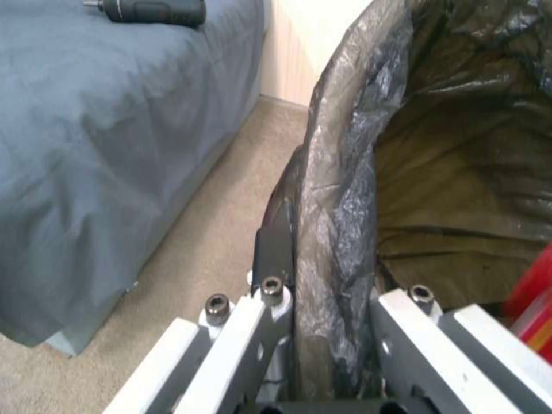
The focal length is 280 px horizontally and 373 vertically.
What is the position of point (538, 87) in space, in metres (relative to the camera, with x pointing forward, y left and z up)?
(0.160, -0.153, 0.054)

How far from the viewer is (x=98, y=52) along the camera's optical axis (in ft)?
1.311

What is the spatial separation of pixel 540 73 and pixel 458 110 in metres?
0.040

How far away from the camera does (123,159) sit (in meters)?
0.365

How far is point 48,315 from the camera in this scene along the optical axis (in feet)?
1.027

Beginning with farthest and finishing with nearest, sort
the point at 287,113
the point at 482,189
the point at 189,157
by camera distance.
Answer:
1. the point at 287,113
2. the point at 189,157
3. the point at 482,189

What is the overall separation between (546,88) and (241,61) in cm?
59.0

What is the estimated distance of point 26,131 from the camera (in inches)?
11.19

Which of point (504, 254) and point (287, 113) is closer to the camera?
point (504, 254)

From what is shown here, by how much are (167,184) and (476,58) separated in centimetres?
42.3

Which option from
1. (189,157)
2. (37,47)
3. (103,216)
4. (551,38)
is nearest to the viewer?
(551,38)

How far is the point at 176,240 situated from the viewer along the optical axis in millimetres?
602

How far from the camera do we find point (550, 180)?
7.62 inches

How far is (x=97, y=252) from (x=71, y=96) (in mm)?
140

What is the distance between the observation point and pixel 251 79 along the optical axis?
732mm

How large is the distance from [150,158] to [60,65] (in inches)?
5.43

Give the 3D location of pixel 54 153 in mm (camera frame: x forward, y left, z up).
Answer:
(291, 228, 45)

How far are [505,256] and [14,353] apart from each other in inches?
25.04

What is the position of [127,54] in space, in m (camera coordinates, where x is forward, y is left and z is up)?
(0.408, 0.212, 0.171)

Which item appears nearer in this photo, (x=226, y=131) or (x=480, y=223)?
(x=480, y=223)

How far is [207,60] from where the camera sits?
0.522 meters

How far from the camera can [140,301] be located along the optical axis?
51.3 cm

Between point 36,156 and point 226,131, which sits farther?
point 226,131
